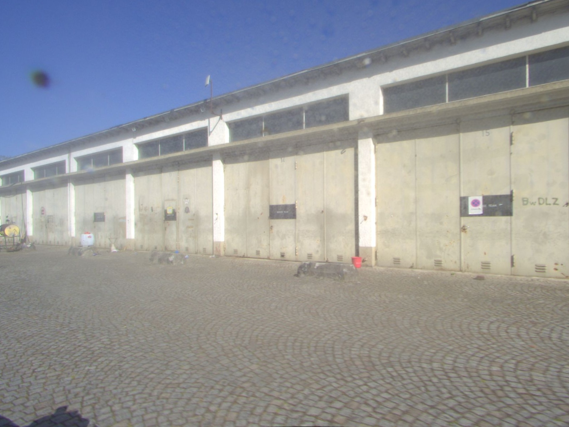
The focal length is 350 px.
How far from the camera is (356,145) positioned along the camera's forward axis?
9.96 m

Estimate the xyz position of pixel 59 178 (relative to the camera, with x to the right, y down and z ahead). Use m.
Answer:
(-13.25, -1.97, 21.50)

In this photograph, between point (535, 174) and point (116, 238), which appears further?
point (116, 238)

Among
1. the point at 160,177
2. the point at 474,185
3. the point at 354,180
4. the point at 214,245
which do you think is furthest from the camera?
the point at 160,177

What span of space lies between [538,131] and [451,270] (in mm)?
3548

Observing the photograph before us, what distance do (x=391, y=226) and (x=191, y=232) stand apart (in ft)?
27.4

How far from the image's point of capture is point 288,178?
11.4m

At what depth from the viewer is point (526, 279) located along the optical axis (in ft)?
24.0

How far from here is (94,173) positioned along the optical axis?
1891 cm

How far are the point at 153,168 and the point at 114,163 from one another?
3.41 meters

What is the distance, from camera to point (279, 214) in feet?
38.2

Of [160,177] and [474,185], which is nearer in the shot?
[474,185]

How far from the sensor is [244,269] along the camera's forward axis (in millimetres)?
10142

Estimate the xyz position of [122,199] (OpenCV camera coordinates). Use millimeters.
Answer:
(-7873, -668, 17563)

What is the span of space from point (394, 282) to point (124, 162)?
13921 mm

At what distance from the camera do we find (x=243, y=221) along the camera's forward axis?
12.7 meters

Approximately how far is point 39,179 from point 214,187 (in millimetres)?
15407

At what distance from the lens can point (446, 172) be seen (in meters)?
8.47

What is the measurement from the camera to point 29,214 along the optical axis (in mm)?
24257

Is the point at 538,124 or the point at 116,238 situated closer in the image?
the point at 538,124

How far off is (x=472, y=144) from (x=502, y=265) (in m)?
2.82

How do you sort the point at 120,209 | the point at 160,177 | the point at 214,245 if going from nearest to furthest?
1. the point at 214,245
2. the point at 160,177
3. the point at 120,209

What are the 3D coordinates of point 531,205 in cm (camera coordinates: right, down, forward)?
(546, -16, 739)
